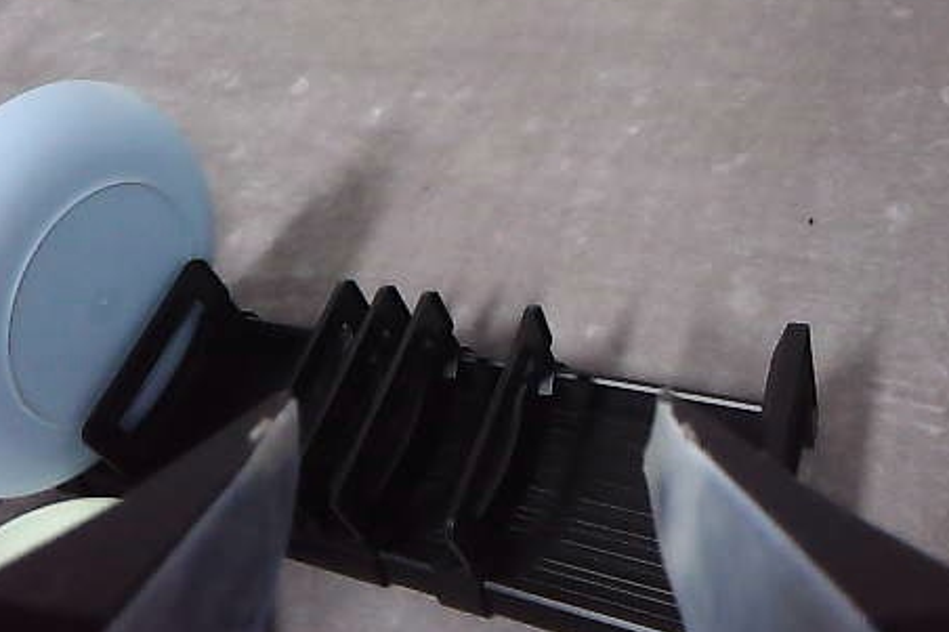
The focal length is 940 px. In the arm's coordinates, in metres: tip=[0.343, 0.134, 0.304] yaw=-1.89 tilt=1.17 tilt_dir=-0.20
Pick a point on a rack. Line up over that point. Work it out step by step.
Rack: at (586, 490)
Where the gripper would land: below the picture
Offset right in the picture ≈ -0.021 m
Offset up in the picture ≈ 0.149 m
Picture right, in the arm's axes = (cos(yaw), sin(yaw)) = (cos(-1.89), sin(-1.89)) = (-0.314, -0.949)
Picture up, in the arm's axes = (-sin(yaw), cos(yaw)) = (0.949, -0.314)
Move = offset right * picture right + offset up * picture up = -0.021 * (-0.314, -0.949) + 0.149 * (0.949, -0.314) = (0.148, -0.027) m
Target = tip + move = (0.343, 0.134) + (0.148, -0.027) = (0.491, 0.107) m
Distance to move = sqrt(0.148^2 + (-0.027)^2) = 0.150 m
Already lined up (within 0.02 m)? 0.150 >= 0.02, so no
